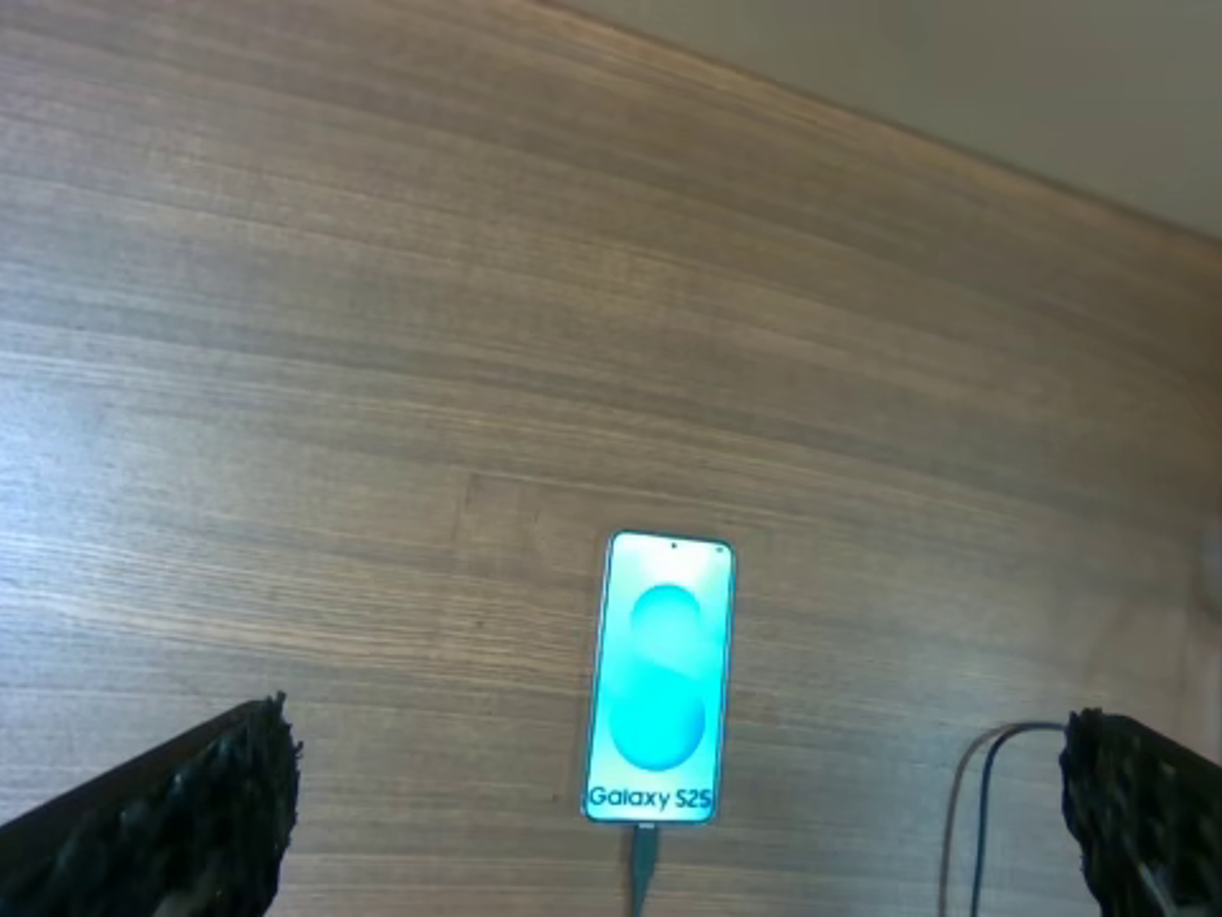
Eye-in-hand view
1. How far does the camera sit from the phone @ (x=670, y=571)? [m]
Around 0.442 m.
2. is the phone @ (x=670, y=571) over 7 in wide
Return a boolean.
False
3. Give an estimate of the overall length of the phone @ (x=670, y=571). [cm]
Around 14.5 cm.
